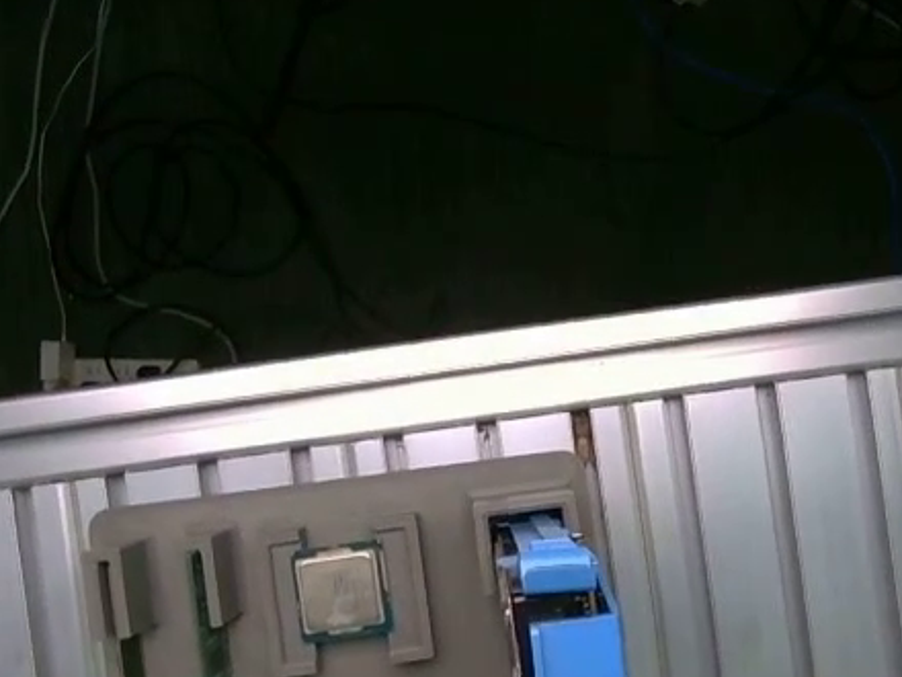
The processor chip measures 0.035 m across.
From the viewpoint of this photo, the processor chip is 0.322 m away.
